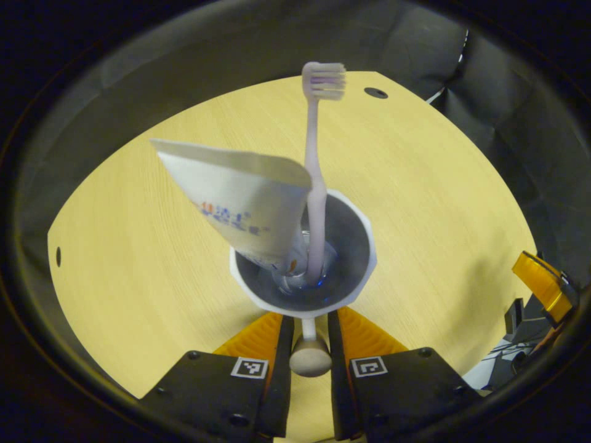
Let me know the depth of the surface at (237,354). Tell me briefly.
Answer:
Estimated at 0.071 metres.
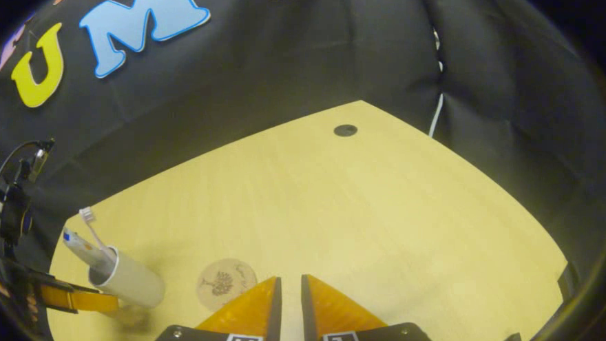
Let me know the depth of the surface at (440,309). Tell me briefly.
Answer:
Estimated at 0.163 metres.
